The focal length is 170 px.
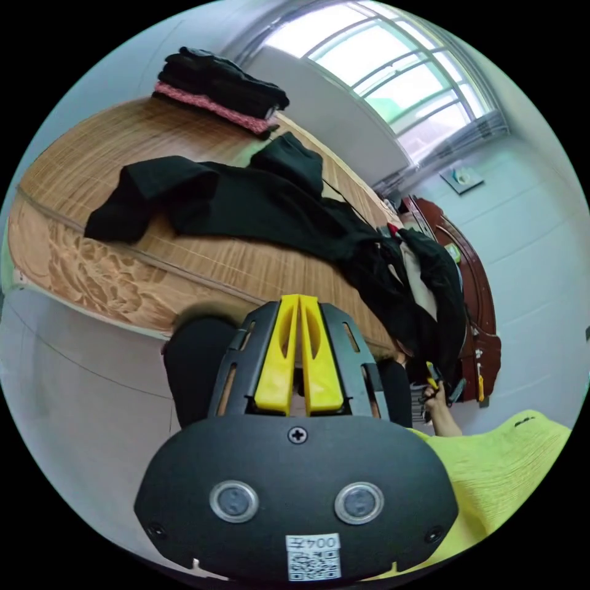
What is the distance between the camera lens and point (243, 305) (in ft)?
0.905

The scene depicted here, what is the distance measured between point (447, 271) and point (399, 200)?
1.962 metres

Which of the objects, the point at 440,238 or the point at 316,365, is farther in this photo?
the point at 440,238

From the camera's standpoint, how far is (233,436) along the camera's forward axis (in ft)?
0.143

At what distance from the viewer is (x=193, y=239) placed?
24.7 cm

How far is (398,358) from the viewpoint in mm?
610

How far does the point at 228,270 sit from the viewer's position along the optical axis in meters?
0.272

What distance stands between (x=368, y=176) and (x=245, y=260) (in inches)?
100.37

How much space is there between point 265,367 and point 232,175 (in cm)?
44.4

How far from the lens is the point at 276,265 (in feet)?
1.114

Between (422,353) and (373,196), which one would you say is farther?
(373,196)

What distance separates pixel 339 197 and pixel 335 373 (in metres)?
0.873

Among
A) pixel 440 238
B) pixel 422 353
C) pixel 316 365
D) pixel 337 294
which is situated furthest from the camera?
pixel 440 238

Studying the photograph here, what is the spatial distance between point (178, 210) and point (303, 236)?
0.941ft

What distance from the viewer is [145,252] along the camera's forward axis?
7.46 inches

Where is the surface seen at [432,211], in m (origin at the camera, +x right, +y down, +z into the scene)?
(1.611, -1.048, 1.501)

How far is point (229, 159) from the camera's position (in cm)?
36.1

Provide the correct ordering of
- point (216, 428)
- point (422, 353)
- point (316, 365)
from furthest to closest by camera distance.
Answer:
1. point (422, 353)
2. point (316, 365)
3. point (216, 428)

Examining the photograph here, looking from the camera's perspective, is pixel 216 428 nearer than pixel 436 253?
Yes

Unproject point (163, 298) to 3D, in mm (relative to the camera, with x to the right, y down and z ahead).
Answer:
(-204, -4, 220)

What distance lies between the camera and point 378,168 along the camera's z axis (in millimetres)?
1775

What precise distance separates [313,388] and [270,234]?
0.342 metres

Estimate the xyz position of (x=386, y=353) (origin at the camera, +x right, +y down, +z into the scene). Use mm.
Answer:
(315, 183, 544)
